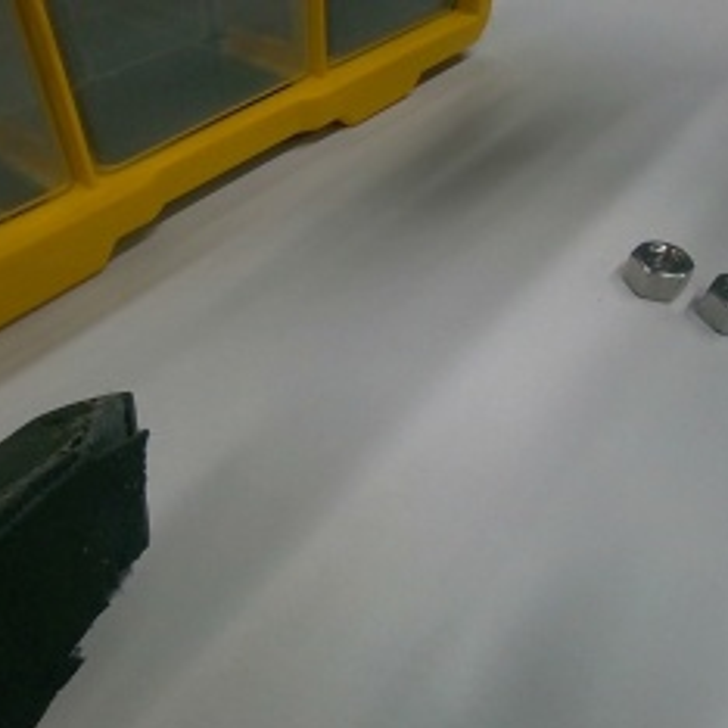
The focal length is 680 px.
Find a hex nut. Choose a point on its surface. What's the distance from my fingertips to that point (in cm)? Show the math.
Where the fingertips would meet: at (468, 418), depth: about 11.4 cm
Hex nut: at (654, 272), depth: about 24.7 cm
Forward = object depth - fingertip depth = 24.7 - 11.4 = 13.3 cm
Right of the fingertips: about 8.0 cm
Down from the fingertips: about -4.5 cm
Distance = sqrt(forward^2 + right^2 + down^2) = sqrt(13.3^2 + 8.0^2 + (-4.5)^2) = 16.2 cm
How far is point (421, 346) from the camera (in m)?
0.23
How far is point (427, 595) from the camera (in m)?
0.17
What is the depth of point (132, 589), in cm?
16.6
